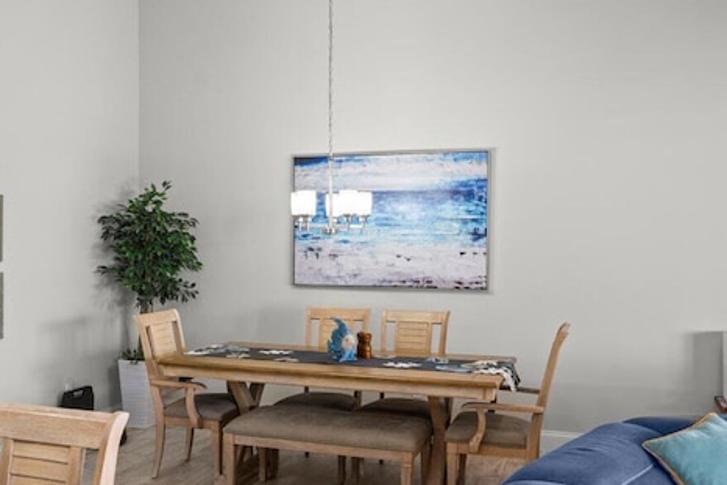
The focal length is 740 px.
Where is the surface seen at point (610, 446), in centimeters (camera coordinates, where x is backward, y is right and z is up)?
(-225, 75, -62)

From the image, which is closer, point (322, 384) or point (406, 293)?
point (322, 384)

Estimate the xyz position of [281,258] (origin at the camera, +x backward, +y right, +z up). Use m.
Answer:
(-5.63, -0.63, -0.12)

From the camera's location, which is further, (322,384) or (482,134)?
(482,134)

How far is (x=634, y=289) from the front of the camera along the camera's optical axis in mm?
4846

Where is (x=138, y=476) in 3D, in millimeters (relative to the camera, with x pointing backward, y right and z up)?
(-4396, -1344, -1395)

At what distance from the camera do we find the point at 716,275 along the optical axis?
4701 millimetres

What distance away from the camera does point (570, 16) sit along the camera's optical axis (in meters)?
4.95

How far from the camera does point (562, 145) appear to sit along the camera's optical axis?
16.3 ft

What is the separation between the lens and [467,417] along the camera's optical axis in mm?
4018

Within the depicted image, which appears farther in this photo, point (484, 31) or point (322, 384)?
point (484, 31)

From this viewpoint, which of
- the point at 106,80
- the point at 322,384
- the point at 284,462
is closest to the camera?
the point at 322,384

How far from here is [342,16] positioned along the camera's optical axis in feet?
17.9

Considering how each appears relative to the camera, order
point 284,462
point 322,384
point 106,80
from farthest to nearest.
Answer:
point 106,80, point 284,462, point 322,384

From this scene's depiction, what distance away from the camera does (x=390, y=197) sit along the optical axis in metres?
5.31

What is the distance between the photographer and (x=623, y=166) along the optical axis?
4.87 m

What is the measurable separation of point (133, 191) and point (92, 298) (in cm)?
99

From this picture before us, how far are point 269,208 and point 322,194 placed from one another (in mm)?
486

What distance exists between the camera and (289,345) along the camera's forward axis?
16.6 ft

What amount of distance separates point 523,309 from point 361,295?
1170 mm

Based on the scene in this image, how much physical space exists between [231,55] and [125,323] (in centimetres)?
230

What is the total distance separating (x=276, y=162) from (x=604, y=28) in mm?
2509

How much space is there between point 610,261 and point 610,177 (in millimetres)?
554
